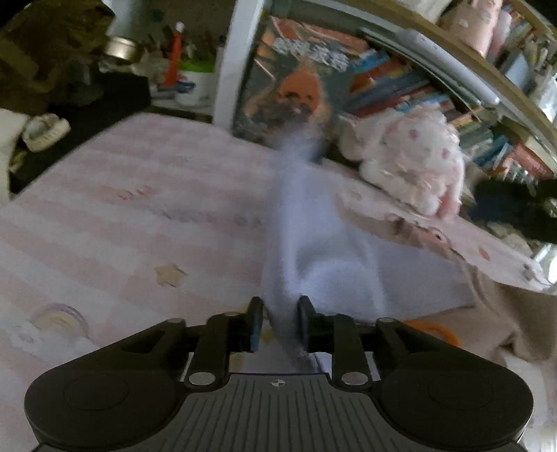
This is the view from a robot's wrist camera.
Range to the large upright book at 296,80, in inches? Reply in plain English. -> Looking through the camera, the large upright book at 296,80 is about 14.3 in away.
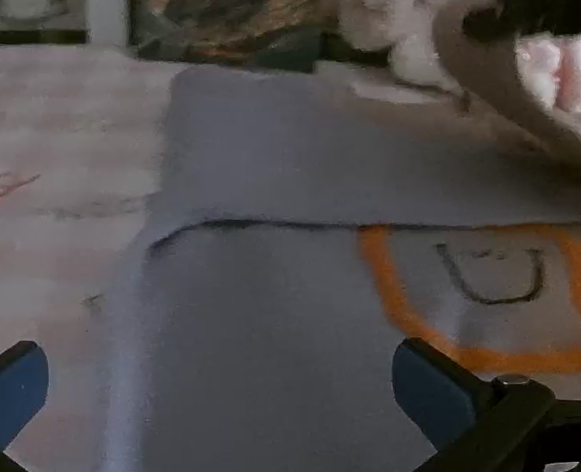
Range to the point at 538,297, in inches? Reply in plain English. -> Looking through the camera, the point at 538,297 is about 11.9 in away.
